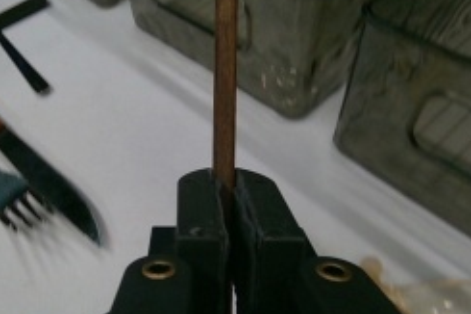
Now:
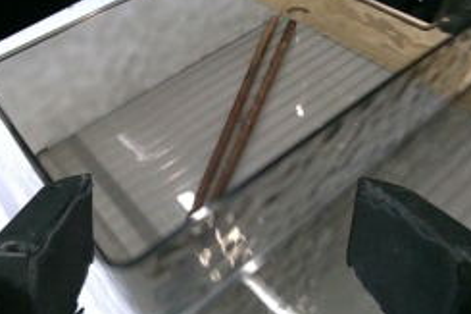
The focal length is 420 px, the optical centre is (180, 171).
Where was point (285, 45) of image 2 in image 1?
out of view
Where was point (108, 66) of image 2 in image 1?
out of view
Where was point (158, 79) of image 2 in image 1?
out of view
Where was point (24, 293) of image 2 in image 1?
on the gripper
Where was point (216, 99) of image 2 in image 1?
out of view
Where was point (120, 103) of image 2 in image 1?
out of view
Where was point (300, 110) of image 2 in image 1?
out of view
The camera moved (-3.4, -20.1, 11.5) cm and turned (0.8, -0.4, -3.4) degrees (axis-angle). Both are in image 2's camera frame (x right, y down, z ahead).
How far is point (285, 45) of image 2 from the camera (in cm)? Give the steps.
Same point in image 1: out of view, so can't triangulate
Estimated depth ≈ 31.8 cm
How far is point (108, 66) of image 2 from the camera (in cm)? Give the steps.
Same point in image 1: out of view, so can't triangulate
Estimated depth ≈ 28.0 cm
